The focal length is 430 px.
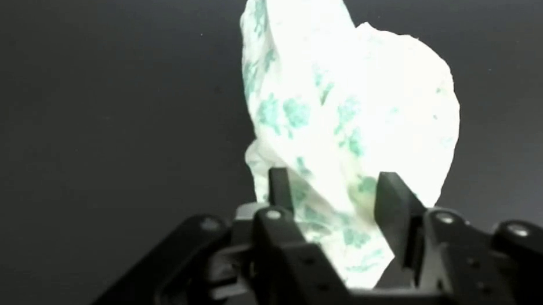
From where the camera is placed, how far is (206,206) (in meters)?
0.448

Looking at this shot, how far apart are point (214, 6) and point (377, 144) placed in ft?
0.855

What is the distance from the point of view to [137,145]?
1.405ft

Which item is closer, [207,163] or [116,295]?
[116,295]

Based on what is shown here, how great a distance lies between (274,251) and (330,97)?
77 mm

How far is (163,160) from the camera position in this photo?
1.419 ft

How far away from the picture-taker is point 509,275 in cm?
11.8

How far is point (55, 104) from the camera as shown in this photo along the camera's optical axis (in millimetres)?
419

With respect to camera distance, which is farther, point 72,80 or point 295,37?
point 72,80

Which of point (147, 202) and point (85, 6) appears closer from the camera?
point (85, 6)

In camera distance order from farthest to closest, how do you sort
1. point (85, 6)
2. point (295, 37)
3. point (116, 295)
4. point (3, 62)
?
1. point (3, 62)
2. point (85, 6)
3. point (295, 37)
4. point (116, 295)

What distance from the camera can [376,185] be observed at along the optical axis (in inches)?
6.74

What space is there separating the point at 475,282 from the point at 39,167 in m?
0.459

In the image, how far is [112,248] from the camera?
479 millimetres

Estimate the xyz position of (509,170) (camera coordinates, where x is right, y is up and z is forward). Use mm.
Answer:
(222, -17, 407)

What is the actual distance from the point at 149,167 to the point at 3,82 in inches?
6.54

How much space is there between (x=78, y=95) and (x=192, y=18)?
141 millimetres

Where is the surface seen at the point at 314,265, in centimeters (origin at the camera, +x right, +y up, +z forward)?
(1.0, -2.5, 9.6)

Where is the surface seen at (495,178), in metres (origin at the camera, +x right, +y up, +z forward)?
(0.212, -0.024, 0.411)

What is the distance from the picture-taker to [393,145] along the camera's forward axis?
165 mm

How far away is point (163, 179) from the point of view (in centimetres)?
44.1

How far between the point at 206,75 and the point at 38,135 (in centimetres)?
19.3

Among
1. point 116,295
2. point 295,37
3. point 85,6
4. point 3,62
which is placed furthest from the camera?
point 3,62
